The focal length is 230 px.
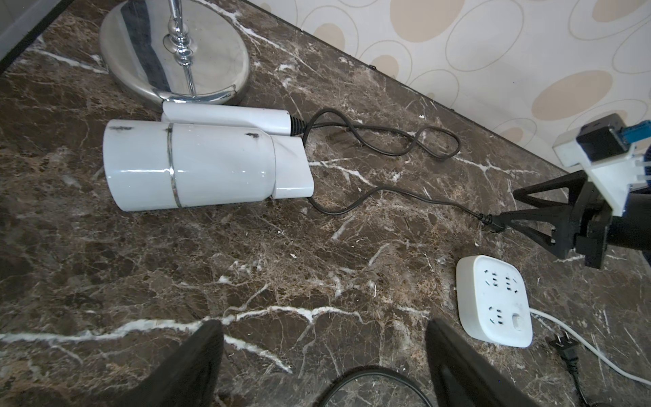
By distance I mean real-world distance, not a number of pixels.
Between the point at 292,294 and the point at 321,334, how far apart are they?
0.047 metres

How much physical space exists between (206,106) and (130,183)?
10.3 centimetres

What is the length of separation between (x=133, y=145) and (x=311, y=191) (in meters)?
0.141

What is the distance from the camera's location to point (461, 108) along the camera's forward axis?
473 mm

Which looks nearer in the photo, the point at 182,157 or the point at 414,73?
the point at 182,157

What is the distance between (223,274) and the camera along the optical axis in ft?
0.699

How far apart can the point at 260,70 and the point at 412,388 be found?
39.8 cm

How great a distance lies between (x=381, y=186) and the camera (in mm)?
314

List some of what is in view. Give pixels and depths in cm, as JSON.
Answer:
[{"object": "white dryer", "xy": [197, 166], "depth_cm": 17.5}, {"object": "stand", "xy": [176, 53], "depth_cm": 24.5}]

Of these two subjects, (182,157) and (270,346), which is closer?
(182,157)

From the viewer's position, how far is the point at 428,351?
0.311 ft

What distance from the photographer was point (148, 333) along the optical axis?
18.1 centimetres

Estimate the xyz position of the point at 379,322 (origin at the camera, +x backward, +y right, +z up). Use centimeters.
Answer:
(-25.3, 6.3, -12.4)

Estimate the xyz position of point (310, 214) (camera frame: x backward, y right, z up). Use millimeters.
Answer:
(-264, -14, -13)

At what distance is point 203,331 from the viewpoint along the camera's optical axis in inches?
3.32

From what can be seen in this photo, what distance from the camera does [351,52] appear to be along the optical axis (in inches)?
16.11

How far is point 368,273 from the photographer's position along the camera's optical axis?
0.267m

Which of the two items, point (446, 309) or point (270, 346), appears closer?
point (270, 346)
